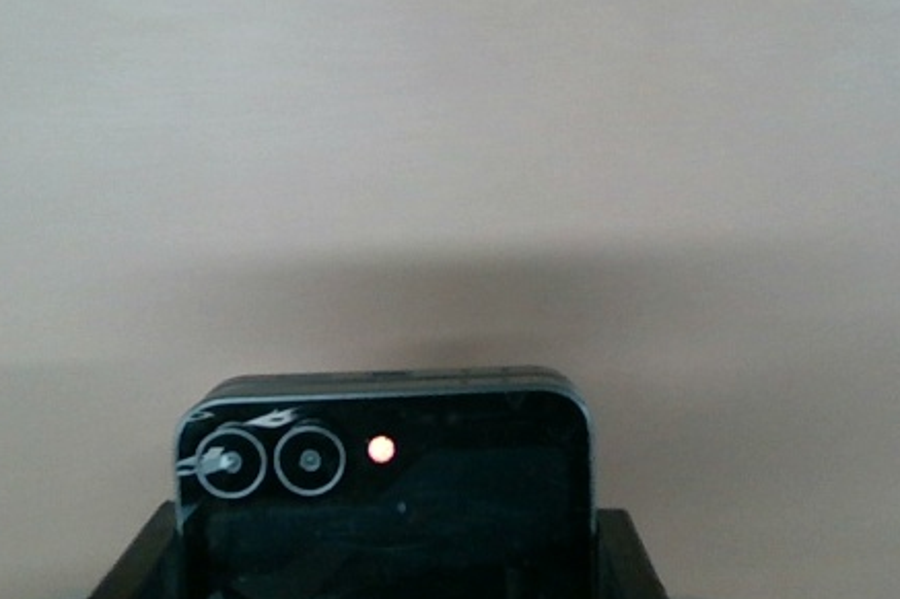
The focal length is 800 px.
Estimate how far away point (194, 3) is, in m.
0.244
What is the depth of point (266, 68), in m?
0.248
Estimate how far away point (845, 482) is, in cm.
28.2
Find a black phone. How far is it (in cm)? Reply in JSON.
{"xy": [386, 525], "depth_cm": 13.9}
